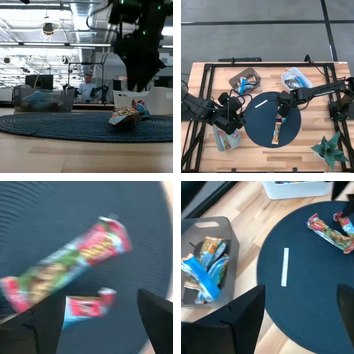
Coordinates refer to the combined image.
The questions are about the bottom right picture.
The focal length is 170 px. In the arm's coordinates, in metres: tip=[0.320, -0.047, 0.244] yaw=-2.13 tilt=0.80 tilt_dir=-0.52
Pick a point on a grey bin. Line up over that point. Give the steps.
Grey bin: pixel (198, 261)
Going straight down, the gripper lands at: (298, 327)
Offset right in the picture ≈ -0.215 m
Offset up in the picture ≈ 0.133 m
Picture right, in the arm's axes = (cos(yaw), sin(yaw)) = (cos(-2.13), sin(-2.13)) = (-0.531, -0.848)
Picture up, in the arm's axes = (-sin(yaw), cos(yaw)) = (0.848, -0.531)
Move = offset right * picture right + offset up * picture up = -0.215 * (-0.531, -0.848) + 0.133 * (0.848, -0.531) = (0.227, 0.112) m
Target = tip + move = (0.320, -0.047) + (0.227, 0.112) = (0.547, 0.065) m
Length of the move = sqrt(0.227^2 + 0.112^2) = 0.253 m
Lined up already (within 0.02 m)? 0.253 >= 0.02, so no
